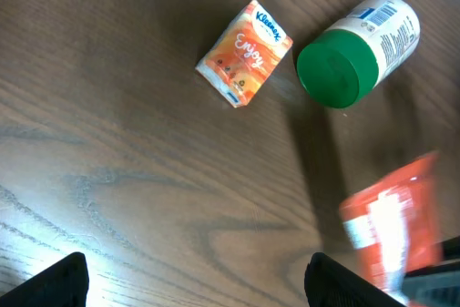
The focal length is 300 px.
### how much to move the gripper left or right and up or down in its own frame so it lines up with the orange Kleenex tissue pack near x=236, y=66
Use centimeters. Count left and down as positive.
-3, -4

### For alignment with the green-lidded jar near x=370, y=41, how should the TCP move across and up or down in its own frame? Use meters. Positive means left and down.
-0.14, -0.06

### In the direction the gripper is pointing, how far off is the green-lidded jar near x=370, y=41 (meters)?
0.18

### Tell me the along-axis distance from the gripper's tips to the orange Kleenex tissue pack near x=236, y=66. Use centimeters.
18

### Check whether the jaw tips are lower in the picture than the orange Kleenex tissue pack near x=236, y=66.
yes

